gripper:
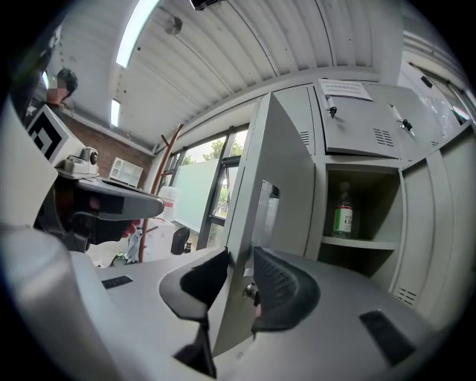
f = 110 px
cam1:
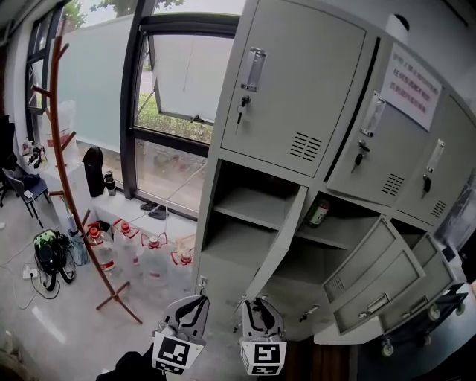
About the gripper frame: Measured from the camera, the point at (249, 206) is 11.1 cm away.
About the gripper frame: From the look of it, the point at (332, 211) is 35.2 cm from the camera.
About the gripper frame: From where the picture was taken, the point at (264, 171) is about 12.1 cm away.
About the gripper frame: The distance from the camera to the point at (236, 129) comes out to 184.5 cm.
